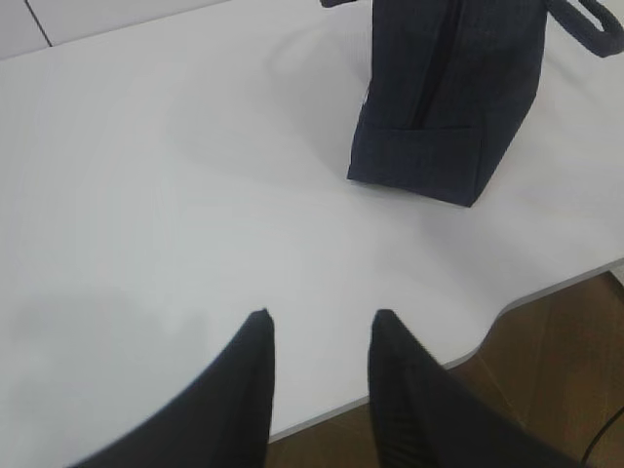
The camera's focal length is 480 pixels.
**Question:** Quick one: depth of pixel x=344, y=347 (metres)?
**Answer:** 0.380 m

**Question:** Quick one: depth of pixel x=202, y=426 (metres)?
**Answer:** 0.070 m

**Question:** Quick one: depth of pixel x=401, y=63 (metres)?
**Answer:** 0.349 m

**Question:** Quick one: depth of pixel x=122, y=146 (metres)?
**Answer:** 0.544 m

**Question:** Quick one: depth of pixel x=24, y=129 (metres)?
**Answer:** 0.576 m

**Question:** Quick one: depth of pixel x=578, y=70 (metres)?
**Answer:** 0.552 m

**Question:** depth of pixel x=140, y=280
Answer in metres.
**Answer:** 0.434 m

